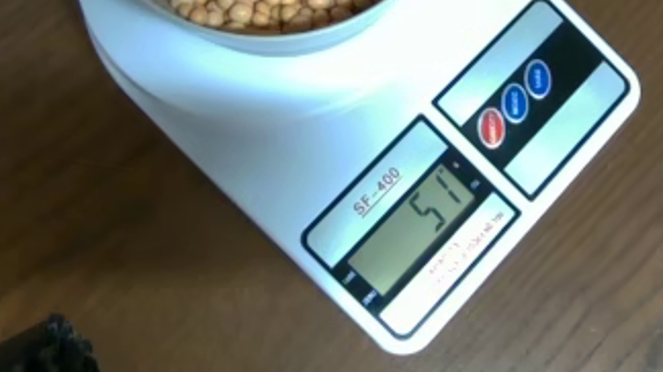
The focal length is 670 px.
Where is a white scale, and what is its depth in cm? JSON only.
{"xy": [398, 144], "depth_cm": 25.7}
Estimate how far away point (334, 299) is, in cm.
24.3
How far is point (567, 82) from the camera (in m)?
0.27
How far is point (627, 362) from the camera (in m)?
0.26
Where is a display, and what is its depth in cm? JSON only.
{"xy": [424, 217], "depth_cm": 25.3}
